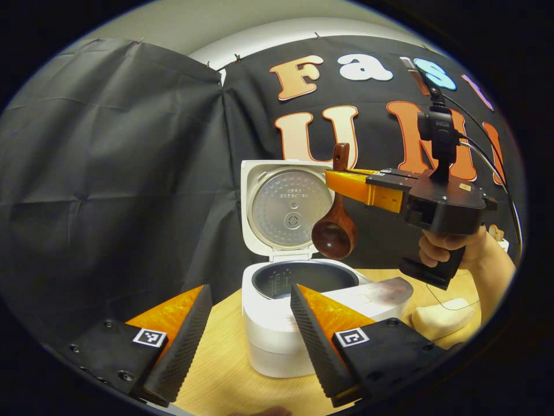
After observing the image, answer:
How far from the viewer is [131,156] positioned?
0.468m

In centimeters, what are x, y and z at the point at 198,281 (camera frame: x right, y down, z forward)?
(-32.1, 35.4, 66.5)

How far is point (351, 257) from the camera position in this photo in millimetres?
685

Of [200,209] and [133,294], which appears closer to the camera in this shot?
[133,294]

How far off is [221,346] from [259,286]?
0.188 m

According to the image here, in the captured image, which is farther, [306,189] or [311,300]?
[306,189]

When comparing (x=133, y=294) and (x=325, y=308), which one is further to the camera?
(x=133, y=294)

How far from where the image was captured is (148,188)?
53.3 centimetres

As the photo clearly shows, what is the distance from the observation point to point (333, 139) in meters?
0.627

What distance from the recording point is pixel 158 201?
0.574m

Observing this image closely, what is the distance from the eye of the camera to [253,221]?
1.390 feet

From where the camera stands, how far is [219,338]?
0.307 m

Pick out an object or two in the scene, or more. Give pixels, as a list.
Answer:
- small white container (502, 244)
- table (221, 370)
- white rice cooker (278, 341)
- wooden spoon (334, 233)

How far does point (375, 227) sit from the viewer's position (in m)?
0.616

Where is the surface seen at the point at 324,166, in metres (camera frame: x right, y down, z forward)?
(0.112, -0.107, 0.408)

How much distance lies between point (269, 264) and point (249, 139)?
73.1 cm

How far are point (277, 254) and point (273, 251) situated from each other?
0.014 metres

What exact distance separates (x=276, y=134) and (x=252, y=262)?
0.688 meters
